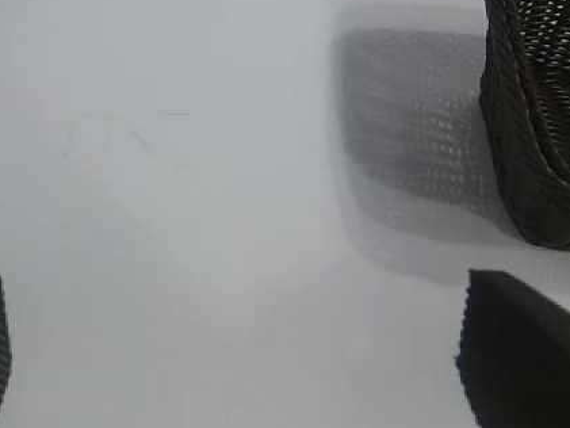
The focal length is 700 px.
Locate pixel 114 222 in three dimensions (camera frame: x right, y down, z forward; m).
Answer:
(-0.099, 0.005, 0.402)

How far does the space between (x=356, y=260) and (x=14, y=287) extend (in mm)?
190

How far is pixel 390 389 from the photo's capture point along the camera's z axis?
369mm

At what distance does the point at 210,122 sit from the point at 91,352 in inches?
6.69

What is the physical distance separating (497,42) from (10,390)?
1.057 feet

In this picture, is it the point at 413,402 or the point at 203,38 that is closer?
the point at 413,402

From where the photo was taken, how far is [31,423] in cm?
33.5

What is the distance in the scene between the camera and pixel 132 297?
0.378 meters

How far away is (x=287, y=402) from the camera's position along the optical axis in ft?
1.174

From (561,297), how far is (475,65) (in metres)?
0.187

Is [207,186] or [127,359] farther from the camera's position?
[207,186]

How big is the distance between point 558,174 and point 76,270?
10.05 inches

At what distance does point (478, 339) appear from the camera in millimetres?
122

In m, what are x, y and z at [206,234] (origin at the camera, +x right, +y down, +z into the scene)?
(-0.046, 0.012, 0.406)

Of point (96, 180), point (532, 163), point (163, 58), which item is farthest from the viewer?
point (163, 58)

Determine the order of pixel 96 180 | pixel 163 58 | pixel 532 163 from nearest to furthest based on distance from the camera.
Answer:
1. pixel 532 163
2. pixel 96 180
3. pixel 163 58

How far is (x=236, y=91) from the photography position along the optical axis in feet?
1.554

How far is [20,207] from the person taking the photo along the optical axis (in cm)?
40.0

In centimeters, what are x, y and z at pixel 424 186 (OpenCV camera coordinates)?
(8.7, -1.8, 44.6)

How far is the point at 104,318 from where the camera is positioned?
0.369 m

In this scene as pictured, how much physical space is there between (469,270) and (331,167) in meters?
0.103

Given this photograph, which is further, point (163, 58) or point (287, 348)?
point (163, 58)

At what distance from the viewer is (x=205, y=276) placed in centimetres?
39.1
